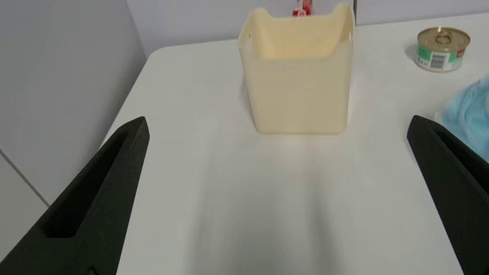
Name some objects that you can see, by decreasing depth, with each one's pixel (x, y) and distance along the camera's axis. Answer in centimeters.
tin can: [439, 49], 45.4 cm
cream plastic bin: [297, 71], 34.7 cm

